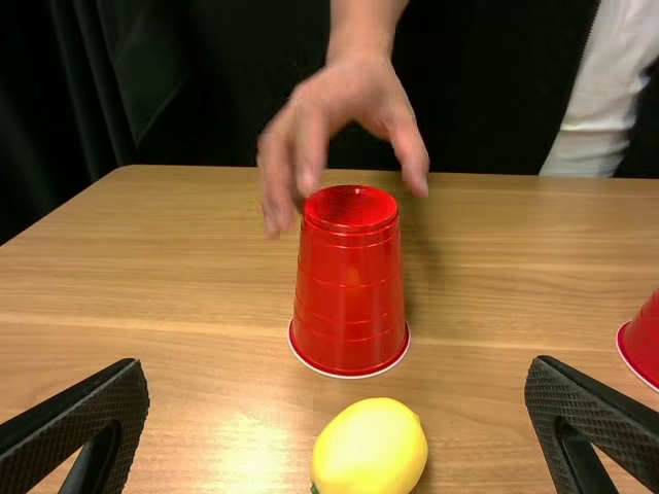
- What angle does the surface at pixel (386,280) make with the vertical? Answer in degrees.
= 7
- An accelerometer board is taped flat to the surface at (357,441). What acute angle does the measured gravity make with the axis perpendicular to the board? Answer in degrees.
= 8
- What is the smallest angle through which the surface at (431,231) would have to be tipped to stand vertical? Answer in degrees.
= 90
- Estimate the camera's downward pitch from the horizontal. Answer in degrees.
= 32
